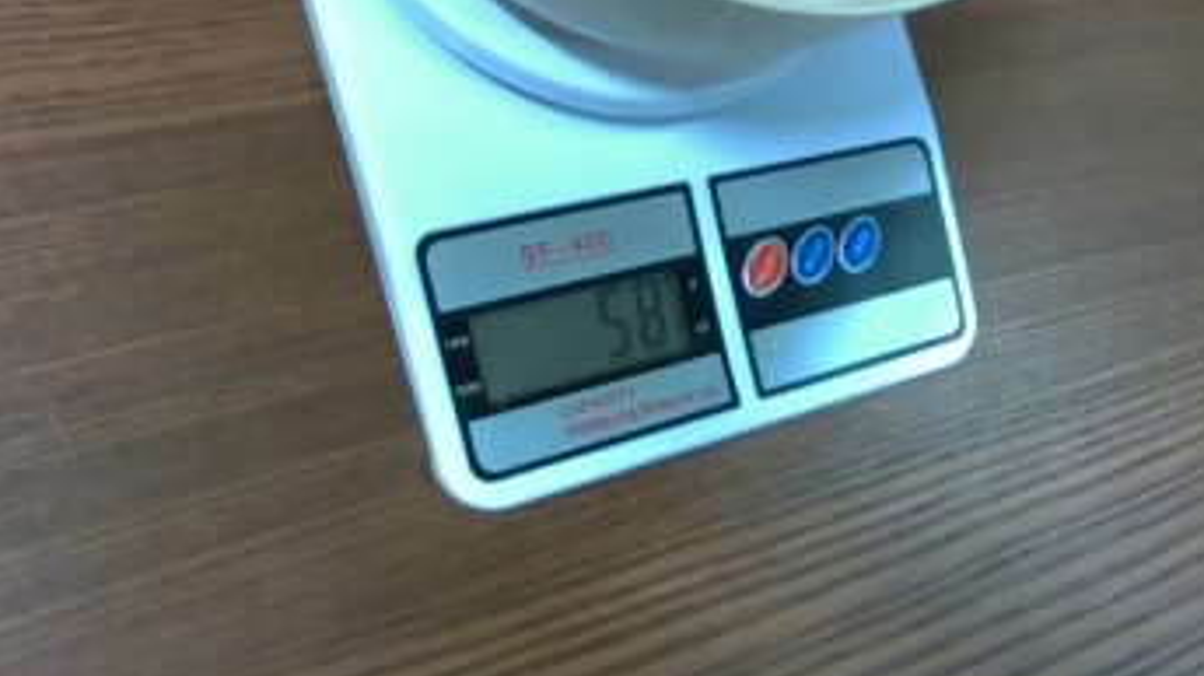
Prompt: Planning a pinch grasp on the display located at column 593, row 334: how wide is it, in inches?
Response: 0.8 in

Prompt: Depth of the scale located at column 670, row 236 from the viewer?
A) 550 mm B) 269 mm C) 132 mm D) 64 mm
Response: B)

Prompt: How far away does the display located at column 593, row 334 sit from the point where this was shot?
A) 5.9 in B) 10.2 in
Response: B)

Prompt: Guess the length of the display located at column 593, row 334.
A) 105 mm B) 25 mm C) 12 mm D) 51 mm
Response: D)

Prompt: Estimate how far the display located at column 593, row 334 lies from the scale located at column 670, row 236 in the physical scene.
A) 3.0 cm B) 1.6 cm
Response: A)

